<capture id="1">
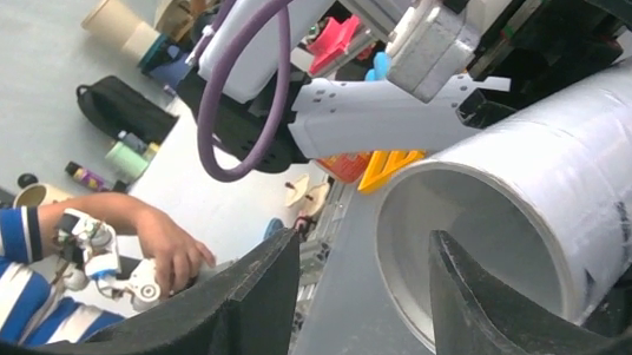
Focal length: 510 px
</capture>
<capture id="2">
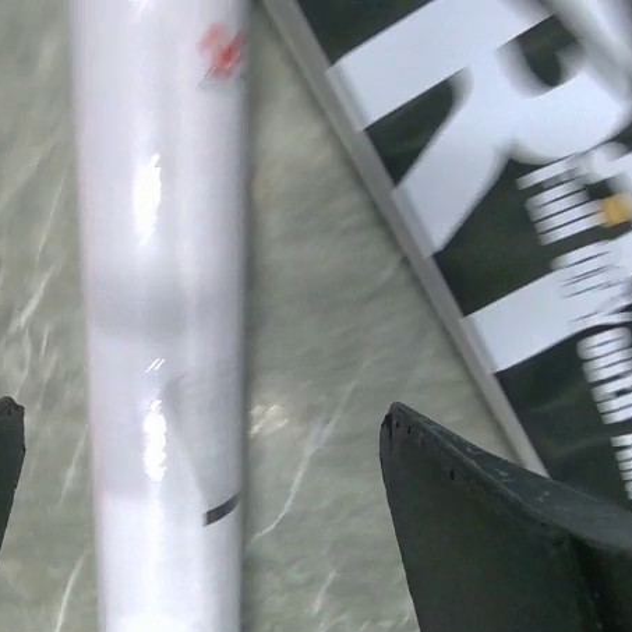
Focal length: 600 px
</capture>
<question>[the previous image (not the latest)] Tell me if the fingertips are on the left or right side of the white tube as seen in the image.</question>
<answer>Left.</answer>
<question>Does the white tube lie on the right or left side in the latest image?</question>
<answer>Left.</answer>
